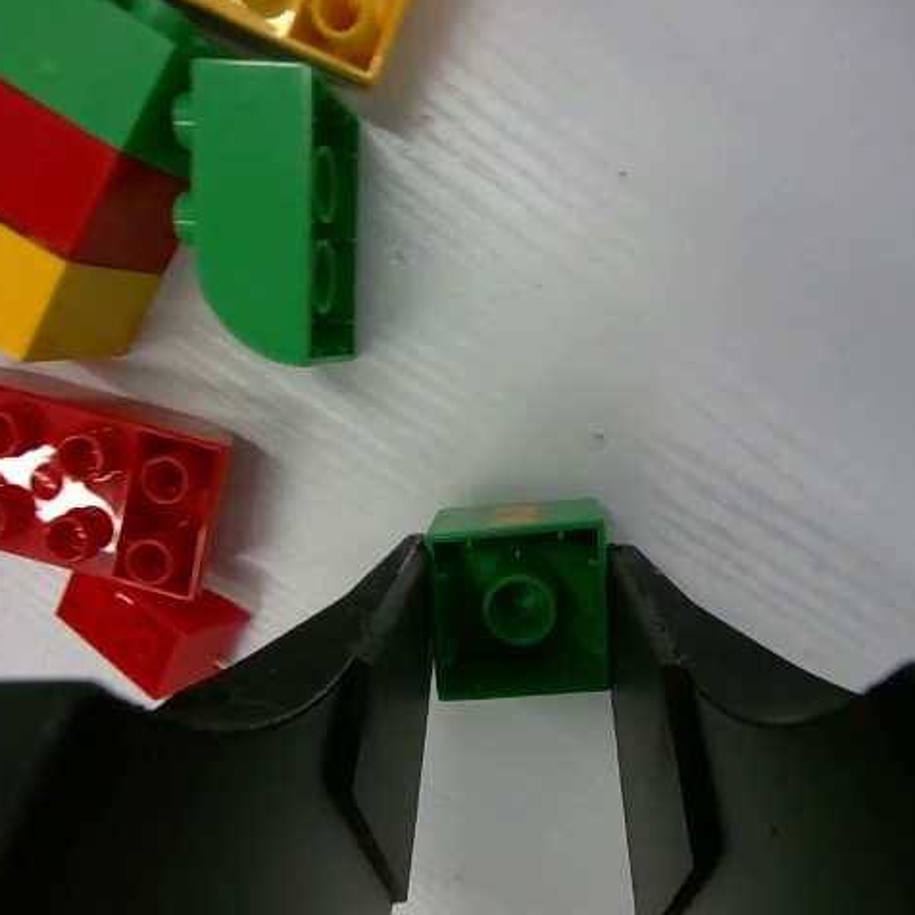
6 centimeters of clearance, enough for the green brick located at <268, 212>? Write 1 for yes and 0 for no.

1

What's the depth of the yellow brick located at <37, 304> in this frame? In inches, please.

4.8 inches

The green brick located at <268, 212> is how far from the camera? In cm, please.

11.8 centimeters

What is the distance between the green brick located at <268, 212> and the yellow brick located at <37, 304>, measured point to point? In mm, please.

41 millimeters

